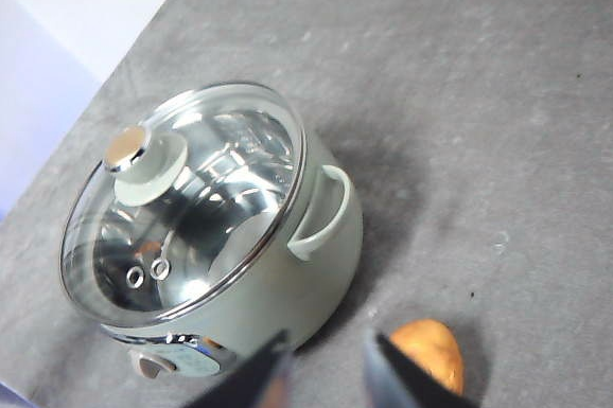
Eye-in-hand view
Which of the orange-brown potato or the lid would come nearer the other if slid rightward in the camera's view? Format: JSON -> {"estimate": "the lid"}
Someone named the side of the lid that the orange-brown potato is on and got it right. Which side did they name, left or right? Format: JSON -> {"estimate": "right"}
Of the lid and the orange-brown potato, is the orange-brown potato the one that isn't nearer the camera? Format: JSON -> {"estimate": "no"}
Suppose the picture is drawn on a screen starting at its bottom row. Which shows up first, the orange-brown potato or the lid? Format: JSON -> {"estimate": "the orange-brown potato"}
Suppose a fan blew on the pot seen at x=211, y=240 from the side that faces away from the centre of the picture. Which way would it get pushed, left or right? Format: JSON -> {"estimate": "right"}
